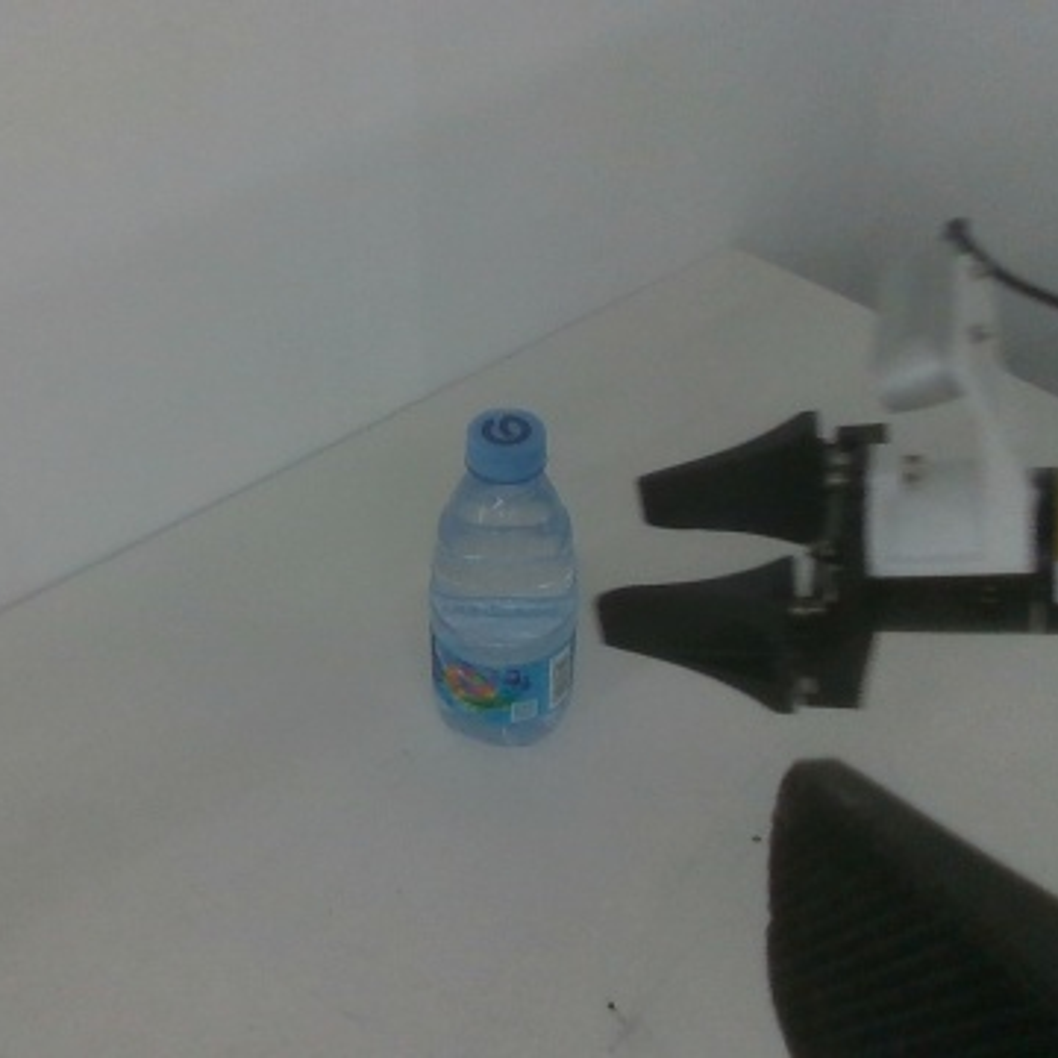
Input: Planning a pinch grasp on the bottle near (504, 615): how wide is it?
Output: Something like 2.4 in.
Input: How far back from the lens is the bottle near (504, 615)?
Output: Approximately 21.1 in.
